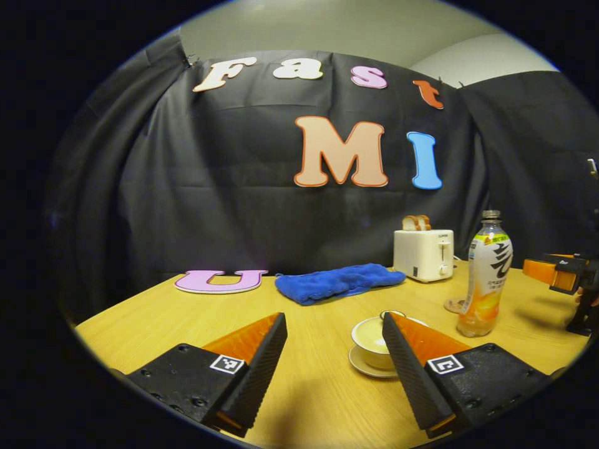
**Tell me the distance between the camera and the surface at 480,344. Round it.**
14 centimeters

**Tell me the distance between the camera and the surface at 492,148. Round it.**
64 centimeters

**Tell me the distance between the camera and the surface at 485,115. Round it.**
61 centimeters

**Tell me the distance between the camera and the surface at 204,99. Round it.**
68 centimeters

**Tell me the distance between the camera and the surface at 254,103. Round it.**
69 centimeters

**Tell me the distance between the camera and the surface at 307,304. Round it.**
41 centimeters

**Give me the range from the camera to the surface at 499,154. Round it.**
61 centimeters

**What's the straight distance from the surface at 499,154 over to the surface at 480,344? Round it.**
115 centimeters

